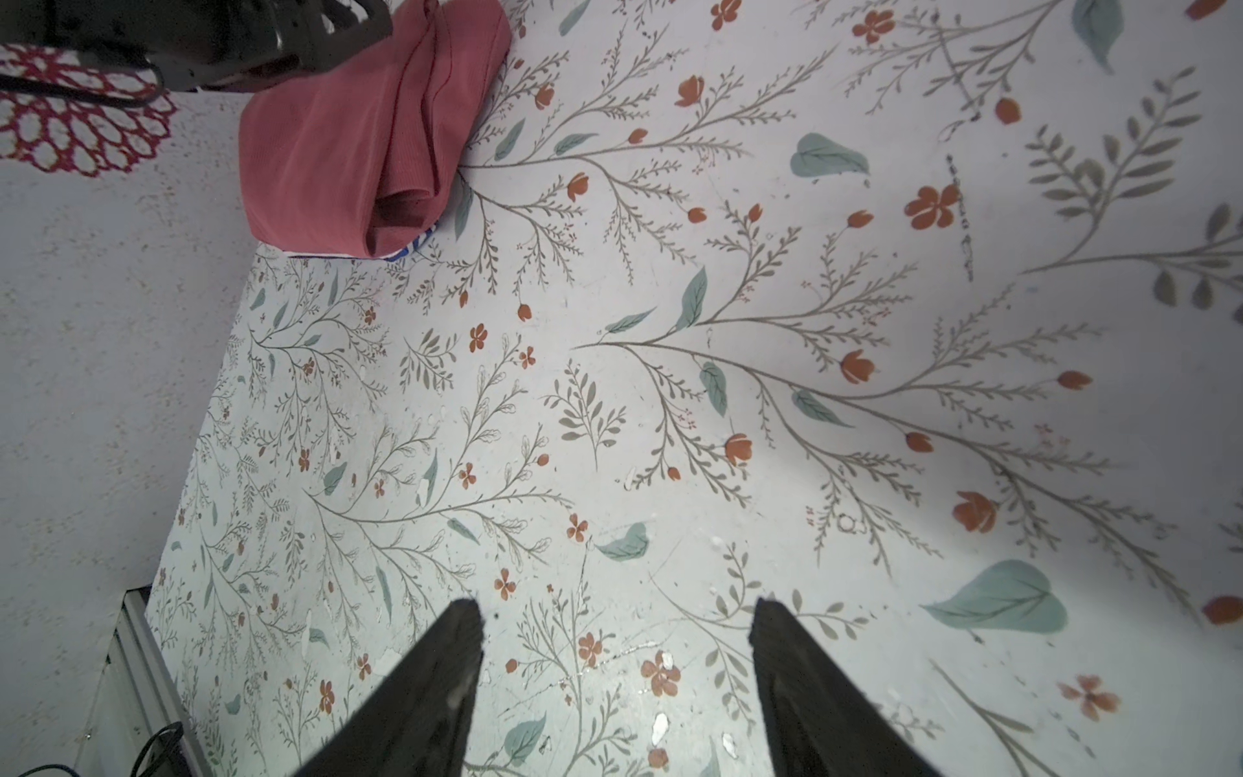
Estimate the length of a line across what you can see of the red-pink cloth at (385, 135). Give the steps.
Real span ≈ 21.5 cm
Edges: (249, 221), (502, 62)
Apparent span = √((502 - 249)² + (221 - 62)²) = 299 px
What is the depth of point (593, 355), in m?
0.225
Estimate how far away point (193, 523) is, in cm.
44.8
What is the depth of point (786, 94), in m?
0.194
